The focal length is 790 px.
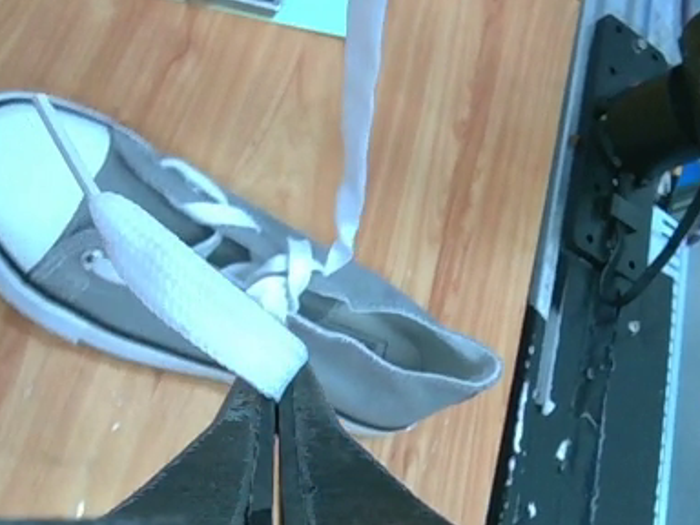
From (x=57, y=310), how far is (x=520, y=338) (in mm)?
283

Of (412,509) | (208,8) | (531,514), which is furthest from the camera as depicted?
(531,514)

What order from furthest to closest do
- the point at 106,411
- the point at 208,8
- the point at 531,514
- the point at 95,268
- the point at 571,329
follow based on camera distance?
the point at 571,329 → the point at 531,514 → the point at 208,8 → the point at 106,411 → the point at 95,268

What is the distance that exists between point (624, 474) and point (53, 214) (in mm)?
376

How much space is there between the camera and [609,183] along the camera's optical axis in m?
0.552

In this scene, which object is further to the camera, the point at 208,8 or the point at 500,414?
the point at 500,414

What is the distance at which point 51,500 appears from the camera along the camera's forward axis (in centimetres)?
31.4

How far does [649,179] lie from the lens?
22.07 inches

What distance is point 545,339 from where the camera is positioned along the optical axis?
0.494 metres

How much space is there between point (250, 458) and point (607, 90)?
1.768 ft

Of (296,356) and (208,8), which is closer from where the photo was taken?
(296,356)

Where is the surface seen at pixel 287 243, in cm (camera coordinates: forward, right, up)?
(33.0, -2.7, 0.8)

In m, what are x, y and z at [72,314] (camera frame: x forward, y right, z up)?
(0.308, -0.112, -0.021)

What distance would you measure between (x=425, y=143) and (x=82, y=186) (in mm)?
234

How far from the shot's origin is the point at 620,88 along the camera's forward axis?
58.7cm

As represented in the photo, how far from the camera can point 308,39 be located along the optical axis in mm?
451

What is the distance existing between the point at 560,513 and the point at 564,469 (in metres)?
0.025

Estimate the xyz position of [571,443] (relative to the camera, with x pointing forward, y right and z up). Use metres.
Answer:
(0.482, 0.132, -0.109)

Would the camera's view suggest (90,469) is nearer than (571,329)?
Yes

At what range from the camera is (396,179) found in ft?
1.506

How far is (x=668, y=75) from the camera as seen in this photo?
0.516 metres

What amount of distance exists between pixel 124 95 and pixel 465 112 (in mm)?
222

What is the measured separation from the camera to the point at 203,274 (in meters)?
0.113
